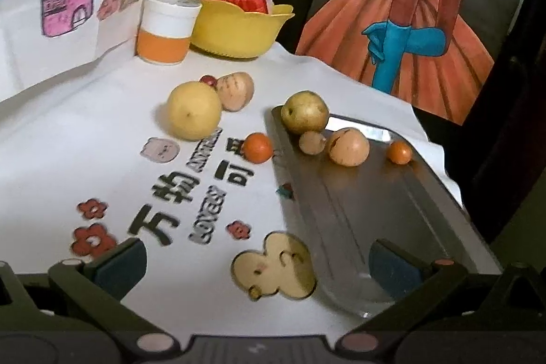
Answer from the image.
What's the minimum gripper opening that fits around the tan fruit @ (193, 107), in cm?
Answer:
around 5.1 centimetres
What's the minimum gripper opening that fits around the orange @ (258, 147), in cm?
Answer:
around 2.9 centimetres
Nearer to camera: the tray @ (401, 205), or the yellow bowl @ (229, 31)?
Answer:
the tray
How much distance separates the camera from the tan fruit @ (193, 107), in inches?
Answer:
around 12.1 inches
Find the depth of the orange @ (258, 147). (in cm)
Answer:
around 32.8 centimetres
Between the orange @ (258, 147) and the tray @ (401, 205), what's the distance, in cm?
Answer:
around 16.4 centimetres
